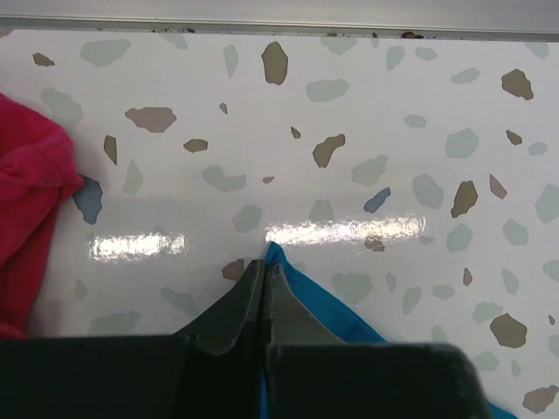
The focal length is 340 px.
**Question:** For the log: distance between the spot at pixel (245, 35) and the spot at pixel (544, 217)? Report lengths in cm.
**Answer:** 17.6

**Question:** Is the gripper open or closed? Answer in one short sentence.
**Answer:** The gripper is closed.

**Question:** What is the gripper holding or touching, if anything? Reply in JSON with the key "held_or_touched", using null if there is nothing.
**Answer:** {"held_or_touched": "blue cloth"}

**Question:** Distance of the teal cloth near (328, 306) relative to the magenta shirt near (26, 201)? Report lengths in cm.
**Answer:** 12.7

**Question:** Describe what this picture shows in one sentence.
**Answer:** A black gripper is over a glossy white terrazzo-patterned surface, with a blue cloth at its fingers and a bright pink cloth at the left edge.

